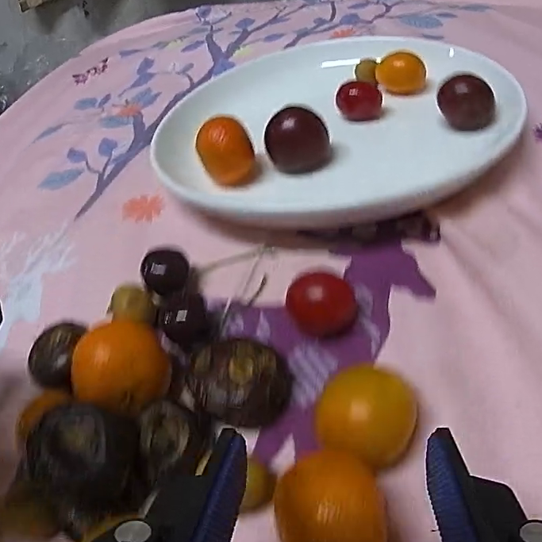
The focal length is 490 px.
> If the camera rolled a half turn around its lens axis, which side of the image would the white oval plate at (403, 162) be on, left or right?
left
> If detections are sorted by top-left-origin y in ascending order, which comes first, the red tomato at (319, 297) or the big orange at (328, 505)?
the red tomato
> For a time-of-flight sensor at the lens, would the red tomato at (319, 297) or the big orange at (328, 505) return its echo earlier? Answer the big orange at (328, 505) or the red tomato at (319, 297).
the big orange
